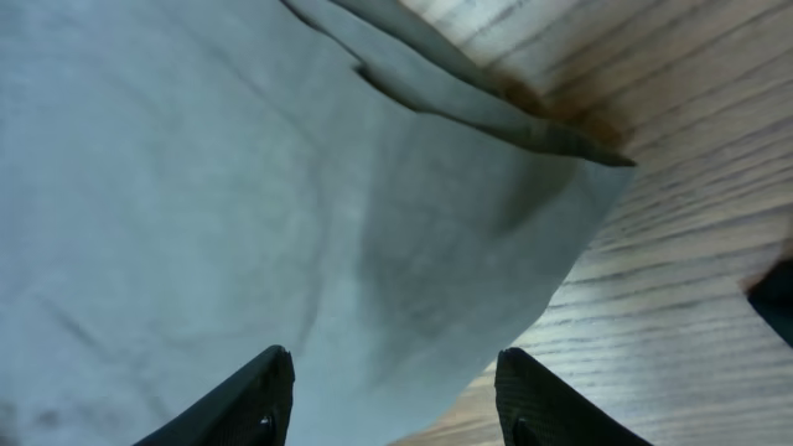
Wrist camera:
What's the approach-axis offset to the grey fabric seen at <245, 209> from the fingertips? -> Roughly 9 centimetres ahead of the tips.
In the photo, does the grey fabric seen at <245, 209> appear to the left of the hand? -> yes
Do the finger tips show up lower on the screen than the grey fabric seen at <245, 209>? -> Yes.
